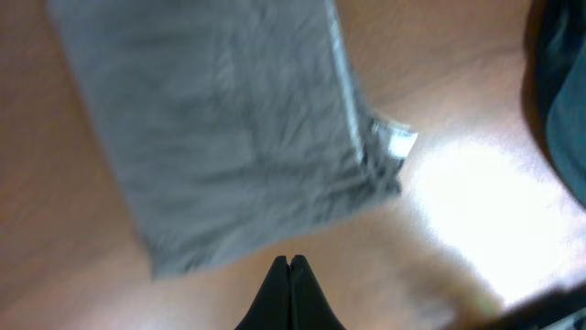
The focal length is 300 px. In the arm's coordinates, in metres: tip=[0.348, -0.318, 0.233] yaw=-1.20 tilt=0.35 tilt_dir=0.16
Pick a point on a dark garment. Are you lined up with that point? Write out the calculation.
Dark garment: pixel (560, 70)
Going straight down, the gripper lands at: (276, 175)
Offset right in the picture ≈ 0.304 m
Offset up in the picture ≈ 0.115 m
Picture right, in the arm's axes = (cos(yaw), sin(yaw)) = (cos(-1.20), sin(-1.20)) = (0.362, -0.932)
Picture up, in the arm's axes = (-sin(yaw), cos(yaw)) = (0.932, 0.362)
Move = offset right × picture right + offset up × picture up = 0.304 × (0.362, -0.932) + 0.115 × (0.932, 0.362) = (0.217, -0.242) m
Goal = tip + move = (0.348, -0.318) + (0.217, -0.242) = (0.565, -0.560) m
Distance to move = √(0.217² + (-0.242)²) = 0.325 m
Lined up (within 0.02 m)? 0.325 ≥ 0.02, so no
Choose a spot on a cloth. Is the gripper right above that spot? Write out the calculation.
Cloth: pixel (233, 119)
Going straight down, the gripper lands at: (276, 175)
Offset right in the picture ≈ -0.044 m
Offset up in the picture ≈ 0.056 m
Picture right, in the arm's axes = (cos(yaw), sin(yaw)) = (cos(-1.20), sin(-1.20)) = (0.362, -0.932)
Picture up, in the arm's axes = (-sin(yaw), cos(yaw)) = (0.932, 0.362)
Move = offset right × picture right + offset up × picture up = -0.044 × (0.362, -0.932) + 0.056 × (0.932, 0.362) = (0.036, 0.061) m
Goal = tip + move = (0.348, -0.318) + (0.036, 0.061) = (0.384, -0.257) m
Distance to move = √(0.036² + 0.061²) = 0.071 m
Lined up (within 0.02 m)? 0.071 ≥ 0.02, so no
